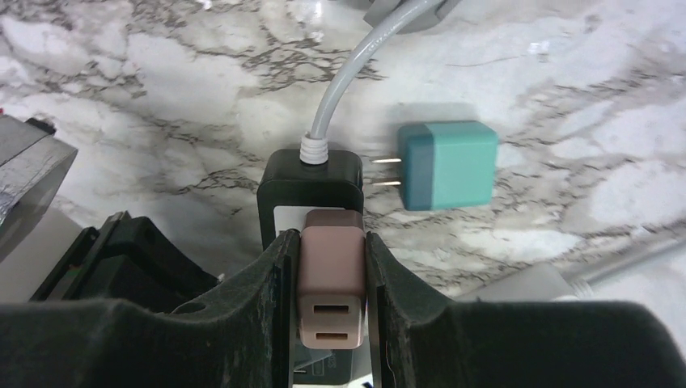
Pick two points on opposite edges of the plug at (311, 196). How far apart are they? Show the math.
Actual size ≈ 4.7 cm
Opposite edges: (257, 200), (362, 194)
Size in the image = √((362 - 257)² + (200 - 194)²) = 105 px
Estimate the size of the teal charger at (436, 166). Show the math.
Actual size ≈ 4.6 cm
Opposite edges: (401, 168), (495, 163)
Size in the image = √((495 - 401)² + (168 - 163)²) = 94 px
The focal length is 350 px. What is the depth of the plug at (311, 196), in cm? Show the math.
Distance from the camera = focal length · actual size / size in the image = 350 · 4.7 / 105 = 15.7 cm
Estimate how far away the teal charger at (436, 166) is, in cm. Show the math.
Distance from the camera = focal length · actual size / size in the image = 350 · 4.6 / 94 = 17.1 cm
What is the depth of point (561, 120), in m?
0.187
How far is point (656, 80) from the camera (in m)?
0.178
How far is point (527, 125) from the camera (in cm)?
18.8
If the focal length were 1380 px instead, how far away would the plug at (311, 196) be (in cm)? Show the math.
Distance from the camera = focal length · actual size / size in the image = 1380 · 4.7 / 105 = 61.8 cm
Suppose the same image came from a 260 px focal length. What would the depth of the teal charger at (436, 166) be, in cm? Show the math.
Distance from the camera = focal length · actual size / size in the image = 260 · 4.6 / 94 = 12.7 cm
